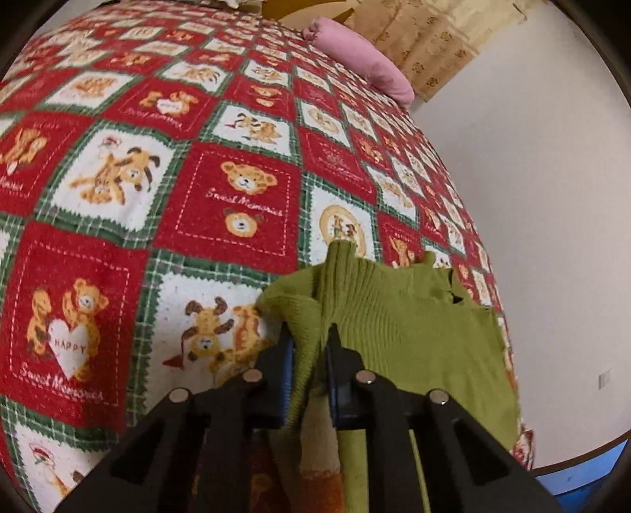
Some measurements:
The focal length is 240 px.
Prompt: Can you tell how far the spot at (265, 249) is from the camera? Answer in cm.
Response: About 14.9 cm.

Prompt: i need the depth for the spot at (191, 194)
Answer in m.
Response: About 0.134 m.

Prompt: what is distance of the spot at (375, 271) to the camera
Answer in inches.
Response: About 6.2 in.

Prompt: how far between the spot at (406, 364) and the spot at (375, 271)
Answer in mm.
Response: About 71 mm.

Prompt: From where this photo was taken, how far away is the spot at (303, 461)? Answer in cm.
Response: About 8.0 cm.

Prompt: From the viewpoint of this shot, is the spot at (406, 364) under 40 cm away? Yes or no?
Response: Yes.

